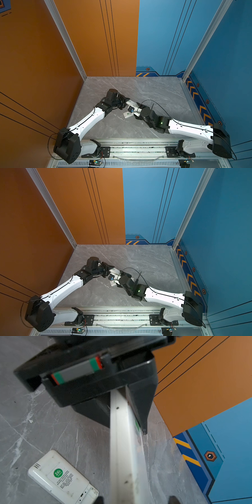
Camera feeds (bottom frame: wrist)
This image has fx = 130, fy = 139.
tool tip to the raised remote at (125, 466), distance please
Use centimeters.
=> About 3.2 cm.
